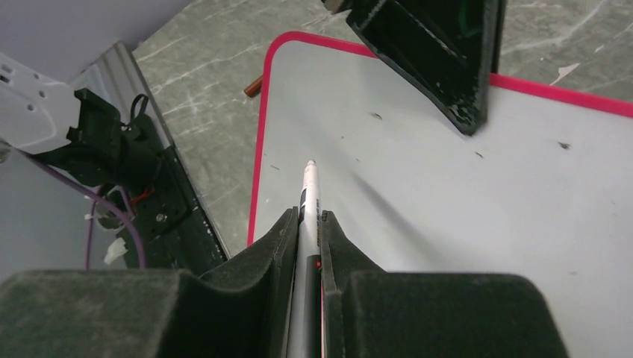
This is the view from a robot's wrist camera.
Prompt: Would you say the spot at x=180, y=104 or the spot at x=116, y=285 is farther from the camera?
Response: the spot at x=180, y=104

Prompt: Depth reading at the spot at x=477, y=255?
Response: 19.4 cm

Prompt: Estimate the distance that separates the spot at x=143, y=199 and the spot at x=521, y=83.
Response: 45.1 cm

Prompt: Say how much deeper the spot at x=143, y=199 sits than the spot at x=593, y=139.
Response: 28.9 cm

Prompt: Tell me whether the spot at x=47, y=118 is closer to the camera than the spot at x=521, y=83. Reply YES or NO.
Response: NO

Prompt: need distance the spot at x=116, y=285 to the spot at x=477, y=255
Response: 20.1 cm

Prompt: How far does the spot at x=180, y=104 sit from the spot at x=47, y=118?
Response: 20.8 cm

